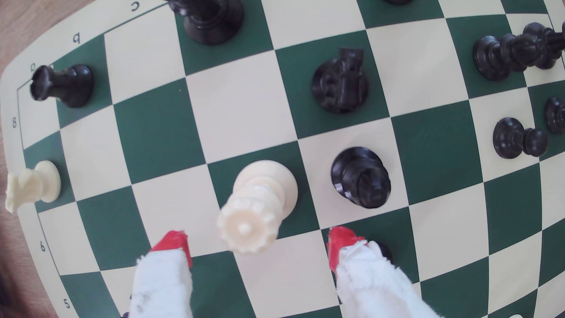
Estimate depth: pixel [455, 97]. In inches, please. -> 5.3 in or so.
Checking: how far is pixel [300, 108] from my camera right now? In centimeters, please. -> The camera is 13.6 cm from pixel [300, 108].
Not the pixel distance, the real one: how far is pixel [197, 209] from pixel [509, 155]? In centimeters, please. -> approx 13.4 cm
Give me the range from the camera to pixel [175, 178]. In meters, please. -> It's 0.140 m away.
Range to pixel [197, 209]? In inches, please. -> Roughly 5.6 in.
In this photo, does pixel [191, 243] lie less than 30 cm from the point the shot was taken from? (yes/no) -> yes
